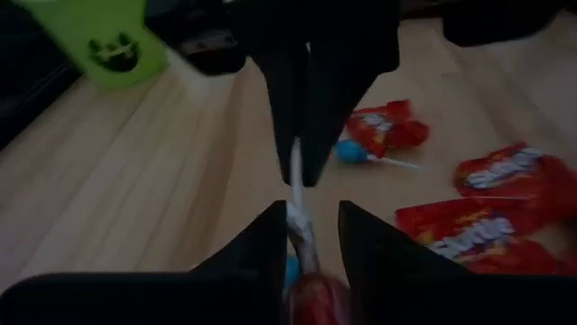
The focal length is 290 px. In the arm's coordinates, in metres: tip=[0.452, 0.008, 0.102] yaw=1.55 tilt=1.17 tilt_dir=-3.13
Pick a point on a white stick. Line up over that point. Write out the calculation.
White stick: at (297, 193)
Where the gripper would land: (322, 316)
Offset right in the picture ≈ -0.007 m
Offset up in the picture ≈ 0.009 m
Picture right, in the arm's axes = (cos(yaw), sin(yaw)) = (cos(1.55), sin(1.55)) = (0.021, 1.000)
Picture up, in the arm's axes = (-sin(yaw), cos(yaw)) = (-1.000, 0.021)
Move = offset right × picture right + offset up × picture up = -0.007 × (0.021, 1.000) + 0.009 × (-1.000, 0.021) = (-0.009, -0.007) m
New position = tip + move = (0.452, 0.008) + (-0.009, -0.007) = (0.443, 0.001) m
Length of the move = √((-0.009)² + (-0.007)²) = 0.011 m
Already lined up (within 0.02 m)? 0.011 < 0.02, so yes
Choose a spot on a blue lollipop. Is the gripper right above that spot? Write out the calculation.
Blue lollipop: at (352, 153)
Where the gripper would land: (322, 316)
Offset right in the picture ≈ 0.036 m
Offset up in the picture ≈ 0.125 m
Picture right, in the arm's axes = (cos(yaw), sin(yaw)) = (cos(1.55), sin(1.55)) = (0.021, 1.000)
Picture up, in the arm's axes = (-sin(yaw), cos(yaw)) = (-1.000, 0.021)
Move = offset right × picture right + offset up × picture up = 0.036 × (0.021, 1.000) + 0.125 × (-1.000, 0.021) = (-0.124, 0.039) m
New position = tip + move = (0.452, 0.008) + (-0.124, 0.039) = (0.328, 0.047) m
Length of the move = √((-0.124)² + 0.039²) = 0.130 m
Lined up (within 0.02 m)? 0.130 ≥ 0.02, so no
